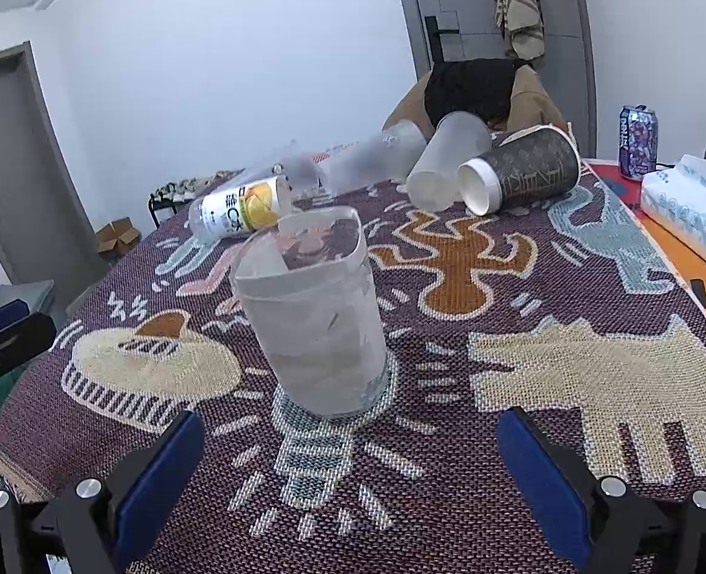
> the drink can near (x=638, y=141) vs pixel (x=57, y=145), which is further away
Pixel (x=57, y=145), by depth.
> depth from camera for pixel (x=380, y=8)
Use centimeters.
Around 140.3 centimeters.
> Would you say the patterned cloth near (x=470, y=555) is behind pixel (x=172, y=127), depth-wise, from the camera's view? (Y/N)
N.
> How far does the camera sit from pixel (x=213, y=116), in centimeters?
Pixel (x=213, y=116) sits about 186.7 centimeters away.
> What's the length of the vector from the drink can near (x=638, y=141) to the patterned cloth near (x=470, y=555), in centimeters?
roughly 56.2 centimeters
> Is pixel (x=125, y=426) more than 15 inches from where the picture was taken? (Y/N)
N.
